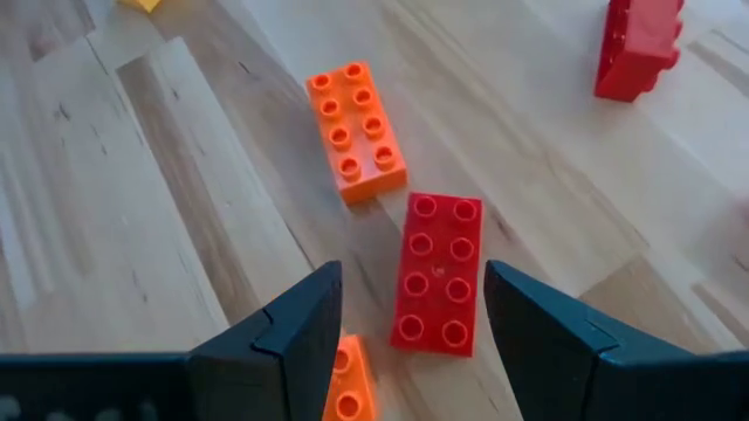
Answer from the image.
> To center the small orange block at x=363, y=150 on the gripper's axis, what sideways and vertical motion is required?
Left by 0.7 inches; up by 0.8 inches
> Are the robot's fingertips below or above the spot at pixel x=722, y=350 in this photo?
Above
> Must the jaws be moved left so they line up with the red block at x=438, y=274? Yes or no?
No
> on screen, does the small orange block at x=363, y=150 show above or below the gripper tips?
Above
